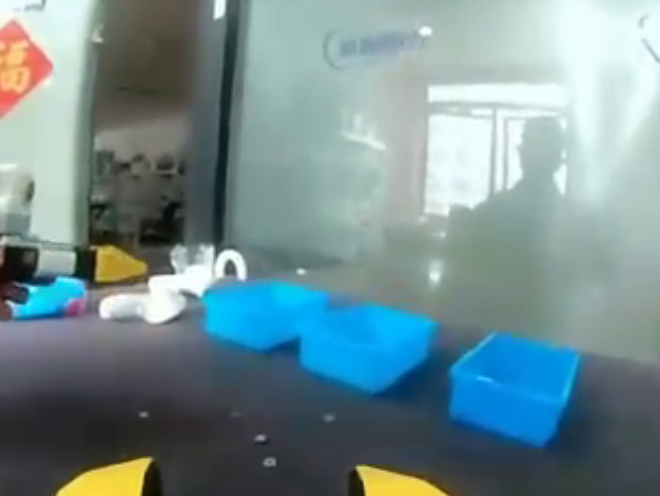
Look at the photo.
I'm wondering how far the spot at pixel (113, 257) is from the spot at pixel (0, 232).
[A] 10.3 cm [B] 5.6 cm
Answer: [A] 10.3 cm
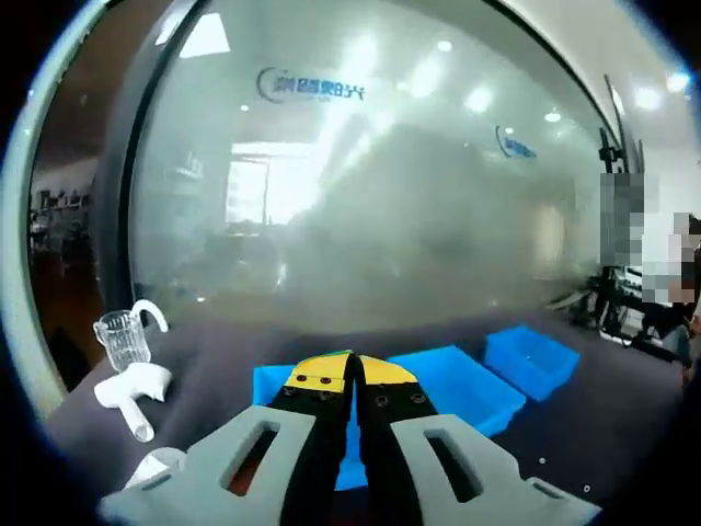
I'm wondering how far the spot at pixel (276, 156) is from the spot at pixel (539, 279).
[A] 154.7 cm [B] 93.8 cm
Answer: [B] 93.8 cm
